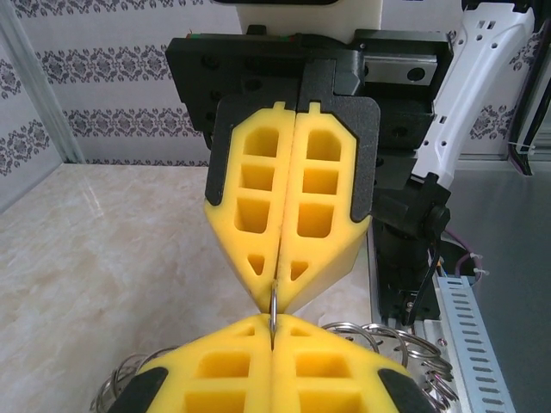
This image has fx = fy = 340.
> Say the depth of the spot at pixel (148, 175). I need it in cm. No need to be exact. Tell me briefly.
Roughly 74 cm.
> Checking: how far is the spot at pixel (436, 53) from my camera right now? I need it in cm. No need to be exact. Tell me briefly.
Maybe 12 cm.
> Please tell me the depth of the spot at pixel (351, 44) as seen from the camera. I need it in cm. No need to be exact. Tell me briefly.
It's about 13 cm away.
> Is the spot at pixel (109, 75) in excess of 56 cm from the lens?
Yes
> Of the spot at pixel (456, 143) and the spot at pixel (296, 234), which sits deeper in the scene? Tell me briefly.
I think the spot at pixel (456, 143).
